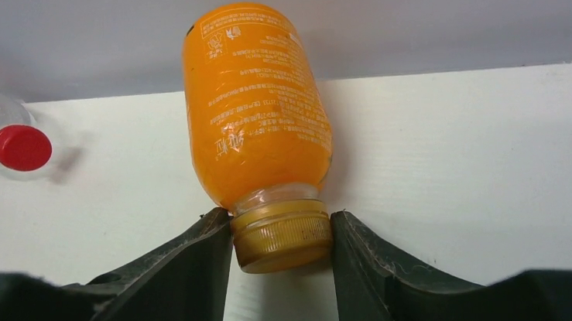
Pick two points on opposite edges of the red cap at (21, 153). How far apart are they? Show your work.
Actual size ≈ 3.2 cm
Endpoints: (21, 124), (21, 170)
Apparent size = 170 - 124 = 46 px
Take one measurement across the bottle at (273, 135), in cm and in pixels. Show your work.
Actual size ≈ 5.7 cm
Endpoints: (191, 144), (330, 129)
Apparent size = sqrt((330 - 191)^2 + (144 - 129)^2) = 140 px
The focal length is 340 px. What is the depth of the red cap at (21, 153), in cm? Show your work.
Depth = focal length * actual size / apparent size = 340 * 3.2 / 46 = 23.7 cm
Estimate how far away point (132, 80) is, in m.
0.273
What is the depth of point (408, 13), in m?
0.156
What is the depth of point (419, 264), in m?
0.088
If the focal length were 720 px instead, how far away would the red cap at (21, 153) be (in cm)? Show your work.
Depth = focal length * actual size / apparent size = 720 * 3.2 / 46 = 50.1 cm
